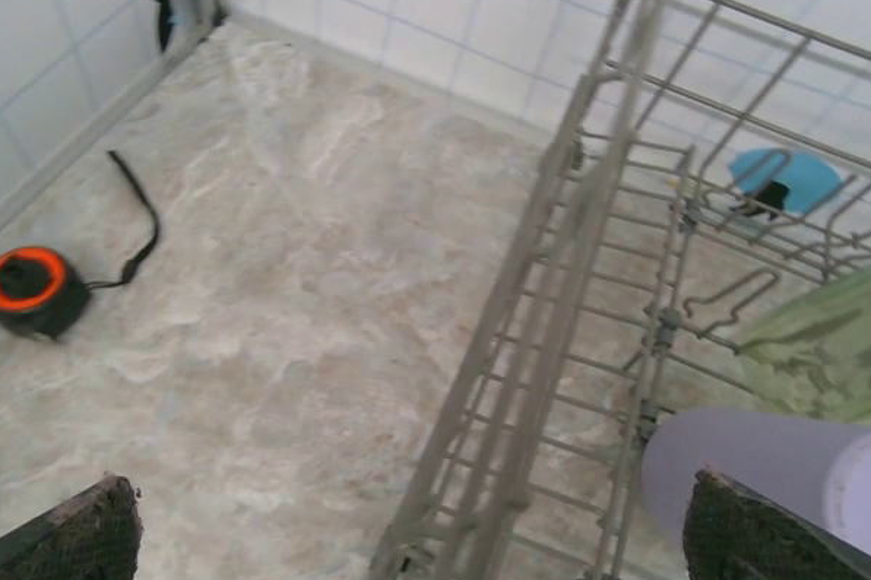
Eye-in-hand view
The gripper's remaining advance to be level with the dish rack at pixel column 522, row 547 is 166 mm.
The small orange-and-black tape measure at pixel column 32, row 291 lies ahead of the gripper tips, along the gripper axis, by 240 mm.
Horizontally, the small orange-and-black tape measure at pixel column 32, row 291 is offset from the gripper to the left.
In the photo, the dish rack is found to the right of the gripper.
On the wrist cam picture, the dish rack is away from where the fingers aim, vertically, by 208 mm down.
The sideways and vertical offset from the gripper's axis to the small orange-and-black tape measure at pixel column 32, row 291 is 229 mm left and 76 mm down.
